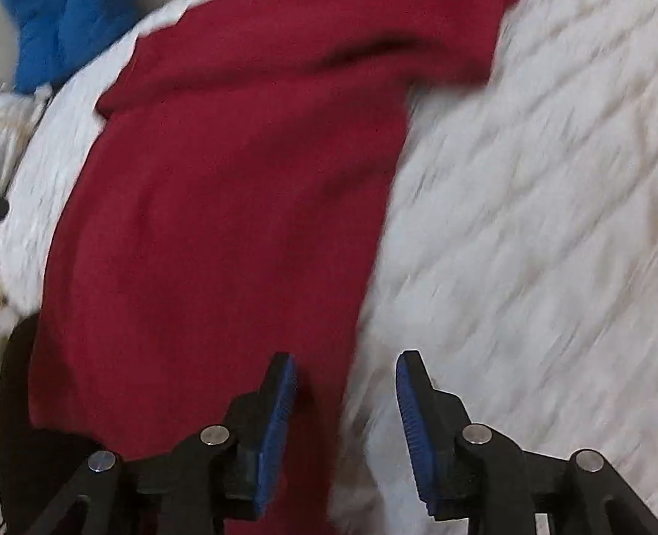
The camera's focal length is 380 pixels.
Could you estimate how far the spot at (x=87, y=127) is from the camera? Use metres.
0.417
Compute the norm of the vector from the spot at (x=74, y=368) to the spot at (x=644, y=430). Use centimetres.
30.4
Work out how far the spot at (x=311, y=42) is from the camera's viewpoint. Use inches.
8.6
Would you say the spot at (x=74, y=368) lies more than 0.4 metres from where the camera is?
no
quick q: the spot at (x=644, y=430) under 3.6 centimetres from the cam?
no
